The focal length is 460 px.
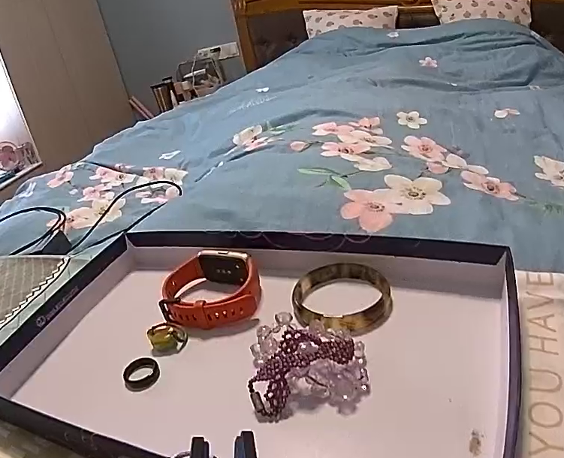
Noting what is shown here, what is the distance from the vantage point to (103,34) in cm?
266.7

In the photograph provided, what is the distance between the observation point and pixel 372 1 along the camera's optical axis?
1983mm

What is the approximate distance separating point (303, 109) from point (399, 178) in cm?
38.5

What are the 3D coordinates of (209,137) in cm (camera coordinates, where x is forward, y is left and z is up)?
(111.7, 17.2, 23.0)

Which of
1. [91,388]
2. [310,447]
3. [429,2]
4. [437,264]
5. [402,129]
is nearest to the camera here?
[310,447]

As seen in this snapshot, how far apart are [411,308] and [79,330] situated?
234 mm

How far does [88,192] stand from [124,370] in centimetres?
81.8

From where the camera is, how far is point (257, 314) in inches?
11.49

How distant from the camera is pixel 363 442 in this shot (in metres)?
0.192

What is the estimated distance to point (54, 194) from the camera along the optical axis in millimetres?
984

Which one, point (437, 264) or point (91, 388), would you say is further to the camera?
point (437, 264)

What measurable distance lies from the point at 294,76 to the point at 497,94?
2.377ft

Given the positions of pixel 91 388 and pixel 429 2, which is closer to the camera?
pixel 91 388

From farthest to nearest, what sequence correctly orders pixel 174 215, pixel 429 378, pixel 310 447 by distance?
pixel 174 215 → pixel 429 378 → pixel 310 447

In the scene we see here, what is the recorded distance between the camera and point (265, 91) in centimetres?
149.2

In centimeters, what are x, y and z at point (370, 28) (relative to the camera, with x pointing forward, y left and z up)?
(189.7, -40.8, 90.6)

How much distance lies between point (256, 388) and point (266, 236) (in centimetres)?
12.4

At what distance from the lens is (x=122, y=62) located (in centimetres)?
279.5

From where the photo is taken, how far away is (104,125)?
2.725 m

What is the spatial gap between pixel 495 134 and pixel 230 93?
980 mm

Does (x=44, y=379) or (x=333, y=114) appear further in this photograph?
(x=333, y=114)

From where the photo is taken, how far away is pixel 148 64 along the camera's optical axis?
2.737m

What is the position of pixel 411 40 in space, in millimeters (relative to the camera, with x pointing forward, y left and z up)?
(1741, -541, 790)
